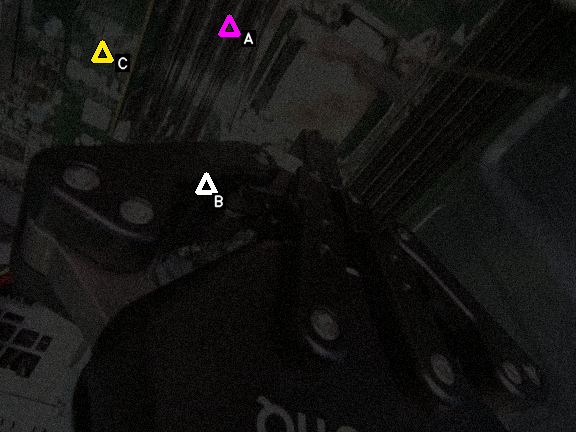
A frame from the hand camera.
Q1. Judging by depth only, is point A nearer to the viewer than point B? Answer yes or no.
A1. No.

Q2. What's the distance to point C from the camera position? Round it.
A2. Roughly 7 inches.

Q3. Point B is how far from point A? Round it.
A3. Roughly 4 inches.

